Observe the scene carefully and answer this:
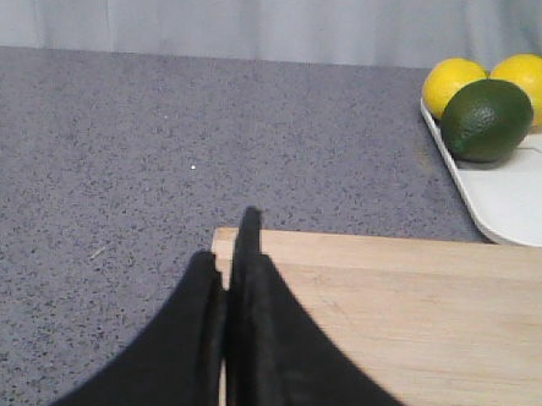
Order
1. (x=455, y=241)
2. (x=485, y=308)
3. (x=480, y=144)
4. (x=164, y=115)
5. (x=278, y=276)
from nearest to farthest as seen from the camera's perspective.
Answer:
(x=278, y=276) → (x=485, y=308) → (x=455, y=241) → (x=480, y=144) → (x=164, y=115)

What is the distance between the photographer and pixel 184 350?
0.082m

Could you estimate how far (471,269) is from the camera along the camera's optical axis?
0.380 meters

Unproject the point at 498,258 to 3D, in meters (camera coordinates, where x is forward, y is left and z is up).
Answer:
(0.391, -0.142, -0.034)

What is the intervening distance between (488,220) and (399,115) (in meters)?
0.190

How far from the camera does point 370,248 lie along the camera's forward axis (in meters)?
0.390

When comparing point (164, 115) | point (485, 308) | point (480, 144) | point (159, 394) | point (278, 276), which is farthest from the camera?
point (164, 115)

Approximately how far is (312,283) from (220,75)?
39.2 cm

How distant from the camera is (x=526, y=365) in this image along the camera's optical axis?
31.9 centimetres

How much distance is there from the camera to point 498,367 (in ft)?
1.036

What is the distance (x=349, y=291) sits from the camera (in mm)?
356

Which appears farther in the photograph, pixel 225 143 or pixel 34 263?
pixel 225 143

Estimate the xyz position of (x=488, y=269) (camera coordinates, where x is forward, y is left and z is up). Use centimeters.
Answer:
(38.1, -13.2, -4.0)

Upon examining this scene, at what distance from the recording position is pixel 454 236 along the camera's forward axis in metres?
0.435

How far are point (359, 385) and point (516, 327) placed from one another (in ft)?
0.962

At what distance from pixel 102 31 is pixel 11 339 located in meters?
0.492

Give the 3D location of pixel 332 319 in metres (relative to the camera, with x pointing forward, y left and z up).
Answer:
(0.336, -0.033, -0.063)

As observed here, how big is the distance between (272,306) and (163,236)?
12.94 inches

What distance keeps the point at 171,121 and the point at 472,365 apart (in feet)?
1.189

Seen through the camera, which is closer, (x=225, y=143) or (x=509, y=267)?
(x=509, y=267)

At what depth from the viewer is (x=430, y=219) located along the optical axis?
0.453 metres

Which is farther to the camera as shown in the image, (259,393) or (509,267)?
(509,267)

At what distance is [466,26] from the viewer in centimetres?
70.3
